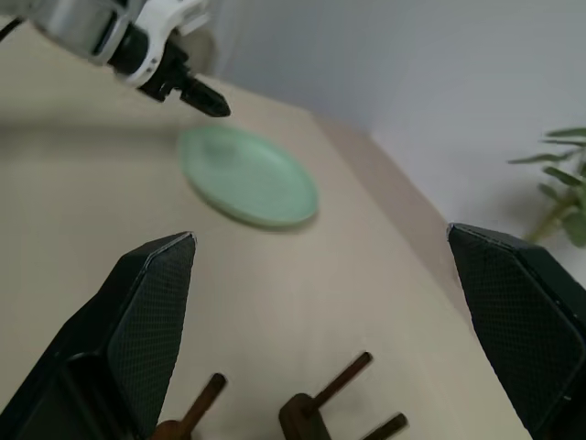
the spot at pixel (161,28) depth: 333 mm
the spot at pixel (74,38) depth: 297 mm
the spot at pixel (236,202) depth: 427 mm
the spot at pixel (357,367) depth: 226 mm
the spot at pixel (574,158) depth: 492 mm
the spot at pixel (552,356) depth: 63 mm
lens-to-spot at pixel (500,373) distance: 78 mm
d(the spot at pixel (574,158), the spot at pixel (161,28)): 545 mm
